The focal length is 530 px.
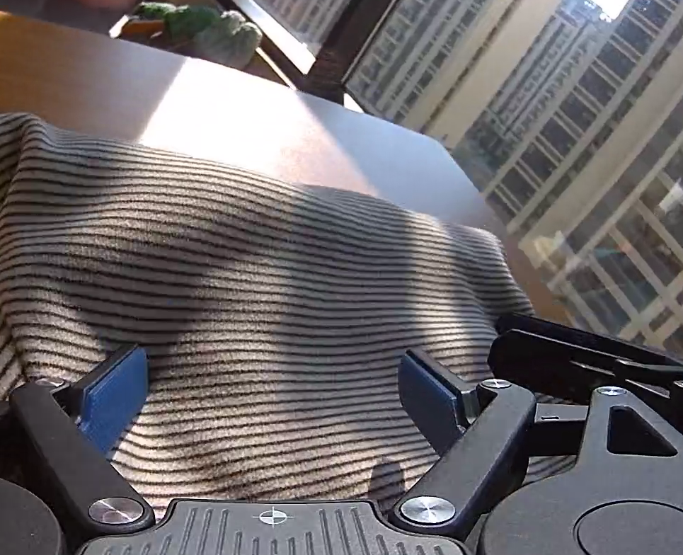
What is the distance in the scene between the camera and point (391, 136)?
481 mm

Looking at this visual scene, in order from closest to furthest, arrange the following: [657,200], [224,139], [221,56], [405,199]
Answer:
[224,139] → [405,199] → [657,200] → [221,56]

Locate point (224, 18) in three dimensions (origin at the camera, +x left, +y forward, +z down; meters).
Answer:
(0.336, 1.407, -0.770)

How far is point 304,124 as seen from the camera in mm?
390

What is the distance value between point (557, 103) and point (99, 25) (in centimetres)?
138.8

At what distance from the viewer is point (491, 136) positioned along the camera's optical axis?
115.4 cm

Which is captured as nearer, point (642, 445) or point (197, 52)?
point (642, 445)

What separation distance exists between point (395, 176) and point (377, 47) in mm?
1034

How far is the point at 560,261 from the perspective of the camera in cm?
109.0

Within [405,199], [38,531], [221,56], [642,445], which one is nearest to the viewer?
[38,531]

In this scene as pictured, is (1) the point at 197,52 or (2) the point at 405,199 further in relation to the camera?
(1) the point at 197,52

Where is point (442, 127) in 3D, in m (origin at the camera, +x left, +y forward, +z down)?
(-0.251, 1.231, -0.358)

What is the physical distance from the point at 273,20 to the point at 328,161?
1.38m

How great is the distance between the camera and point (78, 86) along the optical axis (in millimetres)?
261

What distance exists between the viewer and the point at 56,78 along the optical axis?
25.4 centimetres

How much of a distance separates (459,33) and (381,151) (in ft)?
2.95

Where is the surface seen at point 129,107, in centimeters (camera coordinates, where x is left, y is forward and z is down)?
(12.2, 27.8, -9.9)

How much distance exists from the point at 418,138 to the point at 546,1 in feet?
2.55

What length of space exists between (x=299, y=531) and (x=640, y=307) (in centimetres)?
112.4

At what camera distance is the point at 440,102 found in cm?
122.2

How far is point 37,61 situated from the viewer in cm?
25.6

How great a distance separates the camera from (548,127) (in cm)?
106.2
